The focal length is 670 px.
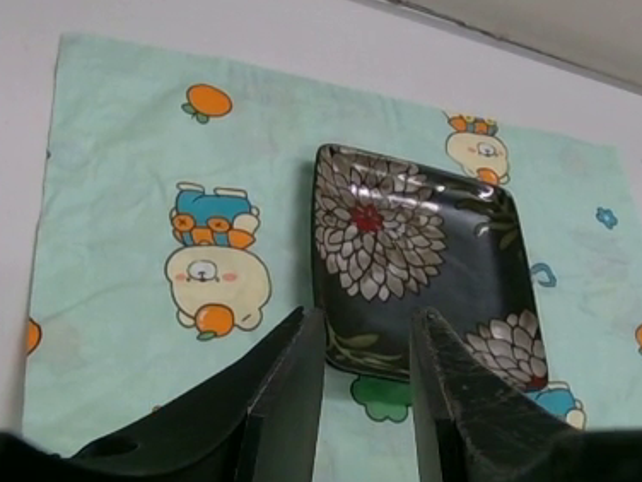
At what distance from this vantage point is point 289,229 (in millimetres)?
506

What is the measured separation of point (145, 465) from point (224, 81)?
519 millimetres

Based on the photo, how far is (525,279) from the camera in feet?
1.779

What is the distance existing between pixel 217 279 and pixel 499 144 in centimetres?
33.1

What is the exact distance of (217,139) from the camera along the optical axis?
0.523 m

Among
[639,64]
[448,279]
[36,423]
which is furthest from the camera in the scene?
[639,64]

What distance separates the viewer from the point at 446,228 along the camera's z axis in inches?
21.84

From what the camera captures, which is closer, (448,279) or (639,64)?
(448,279)

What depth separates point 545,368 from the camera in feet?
1.620

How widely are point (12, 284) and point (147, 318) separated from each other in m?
0.080

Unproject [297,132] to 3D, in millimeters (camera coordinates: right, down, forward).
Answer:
(-18, -89, 557)

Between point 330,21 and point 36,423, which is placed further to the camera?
point 330,21

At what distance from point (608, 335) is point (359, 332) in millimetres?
252

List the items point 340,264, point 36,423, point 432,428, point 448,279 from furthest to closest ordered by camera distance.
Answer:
point 448,279 > point 340,264 > point 36,423 > point 432,428

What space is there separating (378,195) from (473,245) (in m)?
0.093

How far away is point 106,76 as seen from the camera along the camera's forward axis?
0.517 metres

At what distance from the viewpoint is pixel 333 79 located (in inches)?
23.96

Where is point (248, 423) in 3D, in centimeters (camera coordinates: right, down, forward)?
(-0.9, 2.2, 8.3)

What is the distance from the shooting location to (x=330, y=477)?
425 millimetres

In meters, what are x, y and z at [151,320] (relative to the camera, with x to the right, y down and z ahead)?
(-0.106, 0.050, 0.435)

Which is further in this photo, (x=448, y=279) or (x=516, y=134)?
(x=516, y=134)

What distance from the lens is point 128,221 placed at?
463 mm

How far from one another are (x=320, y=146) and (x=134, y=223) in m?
0.171
